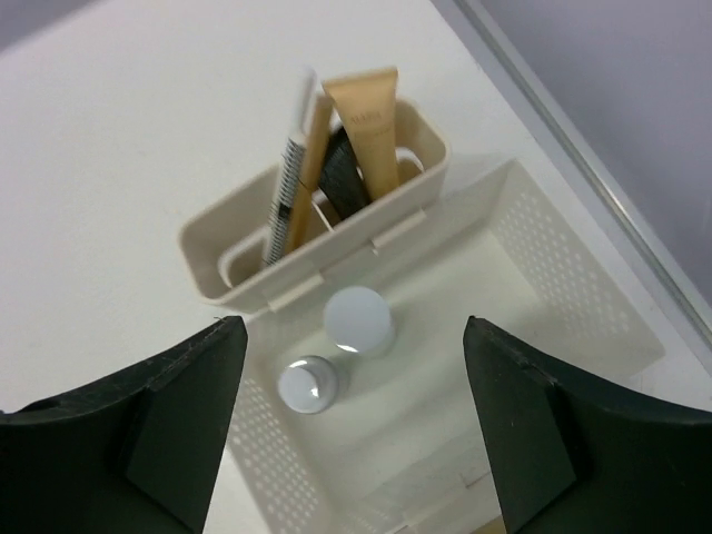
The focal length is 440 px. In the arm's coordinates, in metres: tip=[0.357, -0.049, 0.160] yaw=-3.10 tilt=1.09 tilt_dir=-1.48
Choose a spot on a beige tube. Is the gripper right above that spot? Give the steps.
Beige tube: pixel (367, 122)
Spot straight below the gripper: (363, 336)
Offset right in the picture ≈ 0.005 m
Offset up in the picture ≈ 0.087 m
Picture right, in the arm's axes = (cos(yaw), sin(yaw)) = (cos(-3.10), sin(-3.10)) = (-0.999, -0.042)
Picture up, in the arm's axes = (-sin(yaw), cos(yaw)) = (0.042, -0.999)
Move = offset right × picture right + offset up × picture up = 0.005 × (-0.999, -0.042) + 0.087 × (0.042, -0.999) = (-0.001, -0.087) m
Target = tip + move = (0.357, -0.049) + (-0.001, -0.087) = (0.356, -0.136) m
Distance to move = √((-0.001)² + (-0.087)²) = 0.087 m
Lined up (within 0.02 m)? 0.087 ≥ 0.02, so no
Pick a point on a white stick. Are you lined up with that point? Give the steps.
White stick: pixel (290, 168)
Spot straight below the gripper: (363, 336)
Offset right in the picture ≈ -0.028 m
Offset up in the picture ≈ 0.068 m
Picture right, in the arm's axes = (cos(yaw), sin(yaw)) = (cos(-3.10), sin(-3.10)) = (-0.999, -0.042)
Picture up, in the arm's axes = (-sin(yaw), cos(yaw)) = (0.042, -0.999)
Move = offset right × picture right + offset up × picture up = -0.028 × (-0.999, -0.042) + 0.068 × (0.042, -0.999) = (0.031, -0.067) m
Target = tip + move = (0.357, -0.049) + (0.031, -0.067) = (0.388, -0.116) m
Distance to move = √(0.031² + (-0.067)²) = 0.074 m
Lined up (within 0.02 m)? 0.074 ≥ 0.02, so no
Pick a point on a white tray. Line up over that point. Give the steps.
White tray: pixel (577, 289)
Spot straight below the gripper: (363, 336)
Offset right in the picture ≈ 0.115 m
Offset up in the picture ≈ 0.028 m
Picture right, in the arm's axes = (cos(yaw), sin(yaw)) = (cos(-3.10), sin(-3.10)) = (-0.999, -0.042)
Picture up, in the arm's axes = (-sin(yaw), cos(yaw)) = (0.042, -0.999)
Move = offset right × picture right + offset up × picture up = 0.115 × (-0.999, -0.042) + 0.028 × (0.042, -0.999) = (-0.114, -0.033) m
Target = tip + move = (0.357, -0.049) + (-0.114, -0.033) = (0.243, -0.082) m
Distance to move = √((-0.114)² + (-0.033)²) = 0.119 m
Lined up already (within 0.02 m)? 0.119 ≥ 0.02, so no
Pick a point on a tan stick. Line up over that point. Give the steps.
Tan stick: pixel (312, 156)
Spot straight below the gripper: (363, 336)
Offset right in the picture ≈ -0.017 m
Offset up in the picture ≈ 0.069 m
Picture right, in the arm's axes = (cos(yaw), sin(yaw)) = (cos(-3.10), sin(-3.10)) = (-0.999, -0.042)
Picture up, in the arm's axes = (-sin(yaw), cos(yaw)) = (0.042, -0.999)
Move = offset right × picture right + offset up × picture up = -0.017 × (-0.999, -0.042) + 0.069 × (0.042, -0.999) = (0.020, -0.068) m
Target = tip + move = (0.357, -0.049) + (0.020, -0.068) = (0.377, -0.117) m
Distance to move = √(0.020² + (-0.068)²) = 0.071 m
Lined up already (within 0.02 m)? 0.071 ≥ 0.02, so no
